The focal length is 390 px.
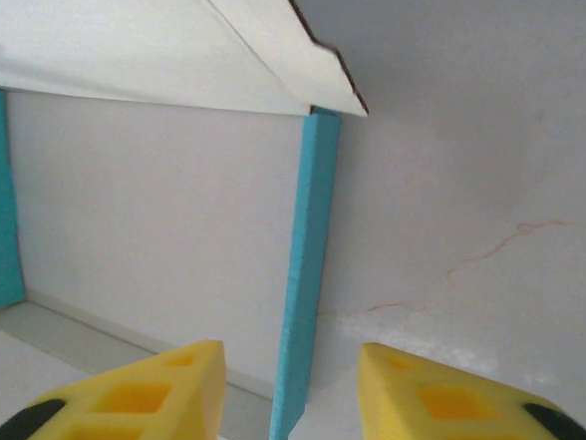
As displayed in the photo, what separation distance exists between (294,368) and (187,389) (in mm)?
89

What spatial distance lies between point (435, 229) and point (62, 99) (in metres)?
0.19

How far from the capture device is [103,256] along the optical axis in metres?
0.21

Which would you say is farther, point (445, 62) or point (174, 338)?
point (174, 338)

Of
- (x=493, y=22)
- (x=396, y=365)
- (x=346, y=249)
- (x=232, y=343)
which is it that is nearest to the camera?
(x=396, y=365)

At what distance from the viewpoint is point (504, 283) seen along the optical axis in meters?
0.13

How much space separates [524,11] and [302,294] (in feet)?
0.37

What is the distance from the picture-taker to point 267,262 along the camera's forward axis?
16.9 centimetres

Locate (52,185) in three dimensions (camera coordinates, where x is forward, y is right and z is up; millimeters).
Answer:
(214, -134, 19)

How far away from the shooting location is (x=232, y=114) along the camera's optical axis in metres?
0.16

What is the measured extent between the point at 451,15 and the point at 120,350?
0.22 meters

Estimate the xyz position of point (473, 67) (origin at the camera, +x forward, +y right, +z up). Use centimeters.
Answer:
(12.4, 5.7, 4.8)

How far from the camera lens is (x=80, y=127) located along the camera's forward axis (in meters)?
0.20

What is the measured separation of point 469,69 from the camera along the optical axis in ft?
0.41

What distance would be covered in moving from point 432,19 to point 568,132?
0.05m

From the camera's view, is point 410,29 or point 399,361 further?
point 410,29

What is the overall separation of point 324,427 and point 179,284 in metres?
0.09

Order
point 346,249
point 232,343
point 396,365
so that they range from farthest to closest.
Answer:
point 232,343, point 346,249, point 396,365

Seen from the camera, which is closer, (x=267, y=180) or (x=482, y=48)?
(x=482, y=48)

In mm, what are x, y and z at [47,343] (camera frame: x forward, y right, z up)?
(228, -146, -74)

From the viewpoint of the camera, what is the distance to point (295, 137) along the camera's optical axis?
5.98 inches

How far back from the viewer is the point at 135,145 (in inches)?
7.27

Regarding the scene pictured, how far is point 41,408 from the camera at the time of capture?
61 millimetres
